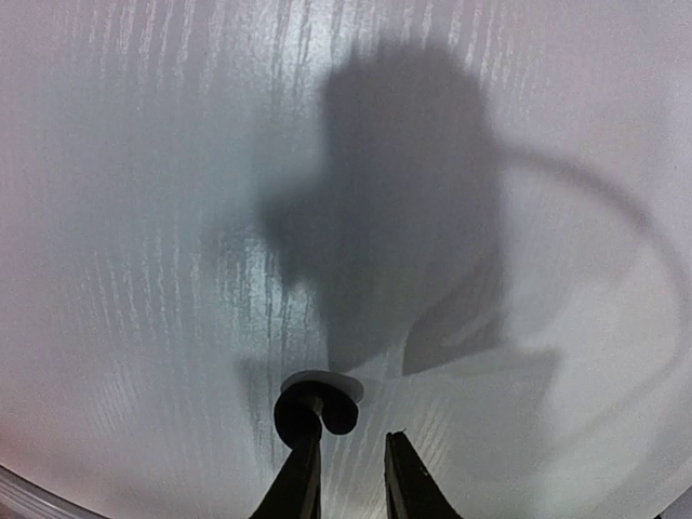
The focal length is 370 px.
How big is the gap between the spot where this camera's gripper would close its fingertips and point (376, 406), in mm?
27

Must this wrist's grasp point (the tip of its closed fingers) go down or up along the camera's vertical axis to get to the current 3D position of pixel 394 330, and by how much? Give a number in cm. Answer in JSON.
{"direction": "up", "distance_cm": 3.2}

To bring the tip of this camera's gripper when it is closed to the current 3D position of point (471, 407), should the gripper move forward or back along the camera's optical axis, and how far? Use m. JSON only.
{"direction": "forward", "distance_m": 0.027}

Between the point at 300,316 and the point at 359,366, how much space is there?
25 mm

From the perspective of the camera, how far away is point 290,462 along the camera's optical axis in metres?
0.076

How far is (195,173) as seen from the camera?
8.5 cm

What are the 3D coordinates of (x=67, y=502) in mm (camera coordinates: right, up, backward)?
(-237, -206, -200)

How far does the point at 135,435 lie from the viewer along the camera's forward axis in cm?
13.5

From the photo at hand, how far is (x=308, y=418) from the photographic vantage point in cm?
11.0

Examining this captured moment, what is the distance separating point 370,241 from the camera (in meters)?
0.093

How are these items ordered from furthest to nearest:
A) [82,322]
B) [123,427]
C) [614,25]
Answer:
[123,427] > [82,322] > [614,25]

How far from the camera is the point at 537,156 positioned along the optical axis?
0.268ft

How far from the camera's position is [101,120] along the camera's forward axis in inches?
3.07

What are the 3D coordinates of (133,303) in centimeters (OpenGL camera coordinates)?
(-6.8, -1.4, -10.3)

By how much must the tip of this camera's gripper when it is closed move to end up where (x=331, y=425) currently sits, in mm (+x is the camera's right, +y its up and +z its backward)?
(-7, -2, -20)

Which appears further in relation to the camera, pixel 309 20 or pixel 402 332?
pixel 402 332

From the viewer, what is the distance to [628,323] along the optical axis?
0.344 feet

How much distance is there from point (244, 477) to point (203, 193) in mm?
130

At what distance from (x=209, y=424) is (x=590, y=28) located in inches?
7.02

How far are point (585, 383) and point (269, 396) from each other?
11.9 cm

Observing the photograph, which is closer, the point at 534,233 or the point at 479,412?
the point at 534,233

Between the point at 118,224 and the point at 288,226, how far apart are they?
0.050m

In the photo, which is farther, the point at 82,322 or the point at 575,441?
the point at 575,441

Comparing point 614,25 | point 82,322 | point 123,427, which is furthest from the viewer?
point 123,427

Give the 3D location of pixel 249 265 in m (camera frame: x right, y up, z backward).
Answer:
(-0.026, -0.002, -0.096)

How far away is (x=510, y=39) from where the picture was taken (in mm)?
69

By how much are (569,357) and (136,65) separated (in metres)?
0.159
